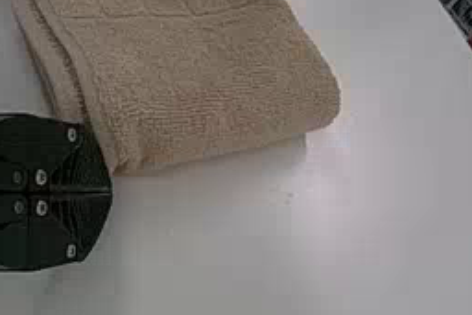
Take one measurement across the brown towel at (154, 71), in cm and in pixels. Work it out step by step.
True size ~ 17.6 cm
Edge pixels: (41, 71), (329, 71)
Apparent size = 329 - 41 = 288 px
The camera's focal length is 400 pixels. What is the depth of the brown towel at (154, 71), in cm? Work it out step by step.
Depth = focal length * true size / apparent size = 400 * 17.6 / 288 = 24.4 cm
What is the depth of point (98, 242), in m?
0.188
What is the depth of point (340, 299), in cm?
22.3
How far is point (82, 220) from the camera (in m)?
0.176
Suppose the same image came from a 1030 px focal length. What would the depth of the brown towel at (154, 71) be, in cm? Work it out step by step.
Depth = focal length * true size / apparent size = 1030 * 17.6 / 288 = 62.9 cm
